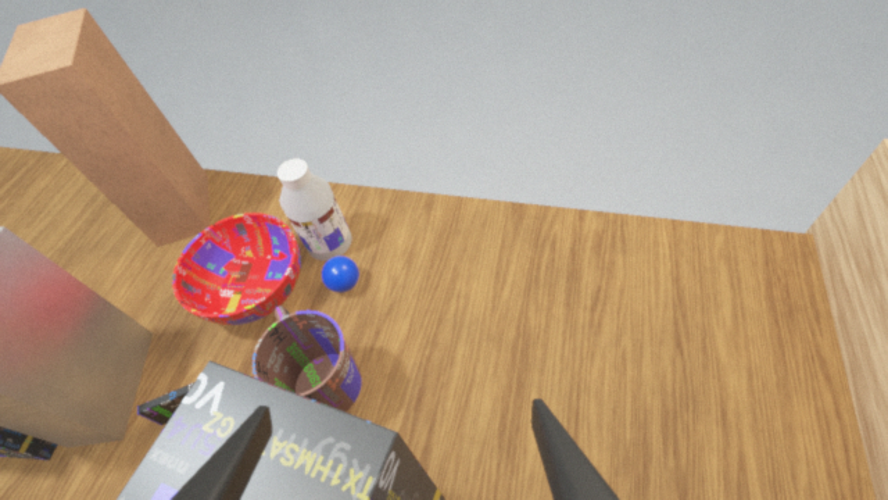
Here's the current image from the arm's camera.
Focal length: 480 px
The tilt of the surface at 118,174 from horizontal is 90 degrees.
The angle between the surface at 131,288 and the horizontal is 0 degrees.
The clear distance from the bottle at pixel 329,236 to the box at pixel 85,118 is 13.4 cm.
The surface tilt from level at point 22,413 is 90 degrees.
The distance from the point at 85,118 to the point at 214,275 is 19.5 cm.
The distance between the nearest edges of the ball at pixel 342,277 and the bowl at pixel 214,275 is 2.4 cm.
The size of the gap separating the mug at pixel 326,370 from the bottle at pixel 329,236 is 9.1 cm.
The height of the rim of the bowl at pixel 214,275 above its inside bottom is 5.0 cm.
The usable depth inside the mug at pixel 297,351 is 8.0 cm.
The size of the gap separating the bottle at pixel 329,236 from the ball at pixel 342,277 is 2.0 cm.
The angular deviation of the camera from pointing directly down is 36 degrees.
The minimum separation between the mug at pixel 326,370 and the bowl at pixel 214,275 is 1.8 cm.
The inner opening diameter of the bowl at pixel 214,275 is 12.4 cm.
